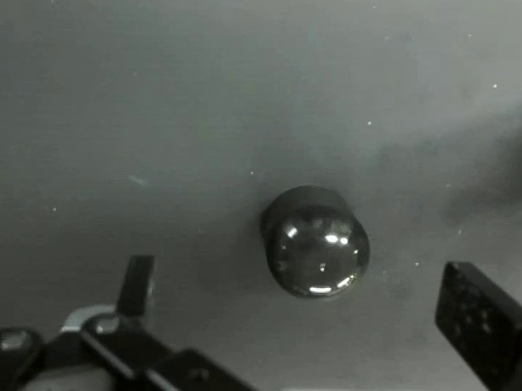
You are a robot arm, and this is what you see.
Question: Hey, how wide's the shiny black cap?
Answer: around 48 millimeters

